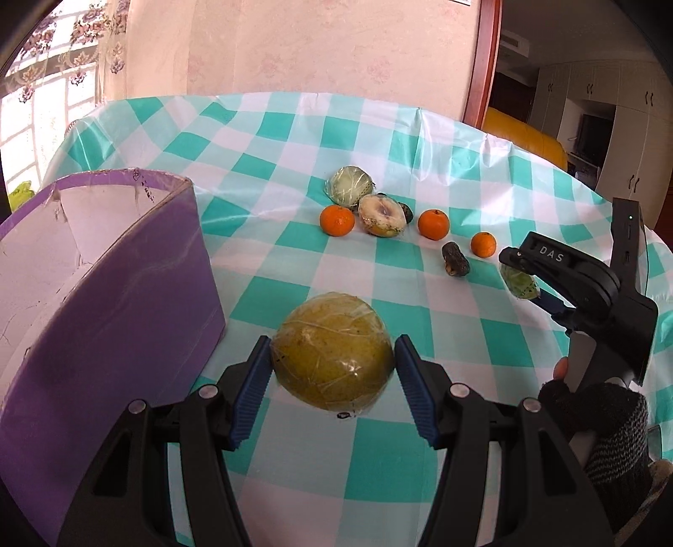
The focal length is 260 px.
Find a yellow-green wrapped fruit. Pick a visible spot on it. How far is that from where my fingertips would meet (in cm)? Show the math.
Where the fingertips would meet: at (335, 344), depth: about 13.1 cm
Yellow-green wrapped fruit: at (332, 362), depth: about 9.9 cm
Forward = object depth - fingertip depth = 9.9 - 13.1 = -3.2 cm
Right of the fingertips: about -0.1 cm
Down from the fingertips: about -0.1 cm
Total distance = sqrt(forward^2 + right^2 + down^2) = sqrt((-3.2)^2 + (-0.1)^2 + (-0.1)^2) = 3.2 cm
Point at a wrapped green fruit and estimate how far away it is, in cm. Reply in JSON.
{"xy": [351, 186], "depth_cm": 34.9}
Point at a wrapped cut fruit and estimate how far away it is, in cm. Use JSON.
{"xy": [382, 214], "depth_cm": 30.7}
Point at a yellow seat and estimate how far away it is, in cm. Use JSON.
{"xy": [526, 138], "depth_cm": 96.7}
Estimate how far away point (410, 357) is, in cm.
9.6
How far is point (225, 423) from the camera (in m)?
0.063
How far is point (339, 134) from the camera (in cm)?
37.4
